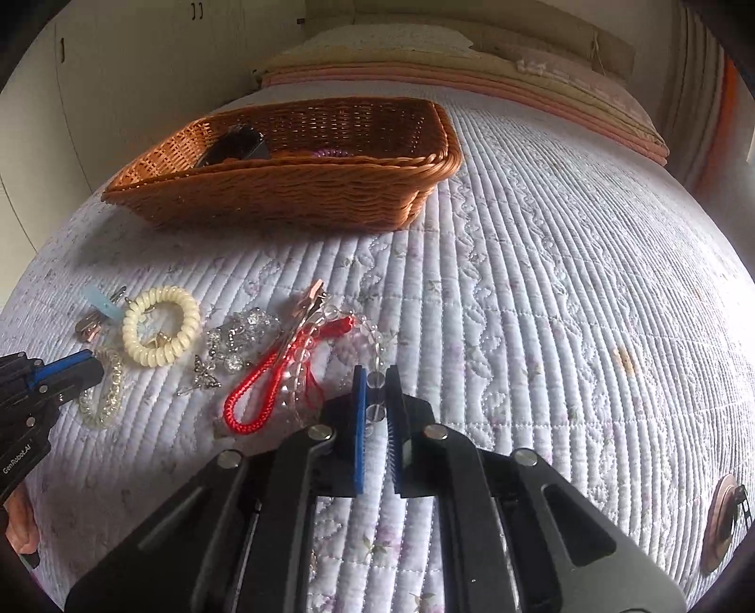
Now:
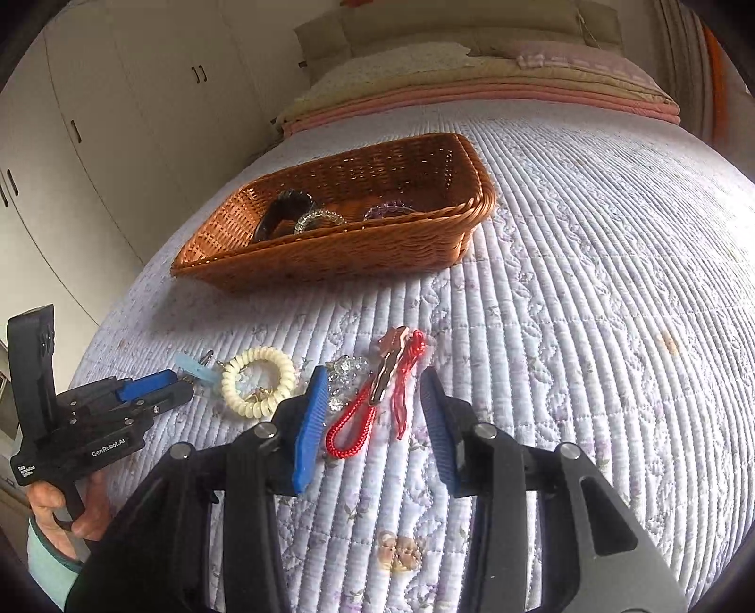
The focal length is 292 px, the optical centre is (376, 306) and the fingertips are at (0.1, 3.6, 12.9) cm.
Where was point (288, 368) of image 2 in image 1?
[193, 314]
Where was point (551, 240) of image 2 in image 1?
[512, 227]
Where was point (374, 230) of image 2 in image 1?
[314, 167]
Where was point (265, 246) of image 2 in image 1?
[196, 173]
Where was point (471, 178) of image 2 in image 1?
[438, 138]
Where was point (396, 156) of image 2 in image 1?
[363, 113]
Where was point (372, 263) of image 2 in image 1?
[309, 211]
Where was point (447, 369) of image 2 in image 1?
[368, 341]
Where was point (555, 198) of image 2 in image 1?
[523, 190]
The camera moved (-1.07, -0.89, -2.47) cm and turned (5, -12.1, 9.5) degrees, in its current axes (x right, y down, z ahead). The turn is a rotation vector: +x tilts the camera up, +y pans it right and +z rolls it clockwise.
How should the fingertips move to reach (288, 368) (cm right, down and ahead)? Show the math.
Match in image 1: (193, 314)
Lens distortion: too large to triangulate
Depth: about 18.1 cm
Right of the camera: about -5.7 cm
Down from the camera: about 4.0 cm
Offset = (right, down, depth) - fingertips = (-5.7, 4.0, 18.1) - (0.1, 3.6, 12.9) = (-5.8, 0.4, 5.2) cm
Would the fingertips close on that exact spot? no
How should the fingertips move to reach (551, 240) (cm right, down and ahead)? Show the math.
Match in image 1: (512, 227)
Lens distortion: too large to triangulate
Depth: about 21.0 cm
Right of the camera: about 14.8 cm
Down from the camera: about -5.6 cm
Offset = (right, down, depth) - fingertips = (14.8, -5.6, 21.0) - (0.1, 3.6, 12.9) = (14.7, -9.2, 8.1) cm
Would the fingertips close on that exact spot? no
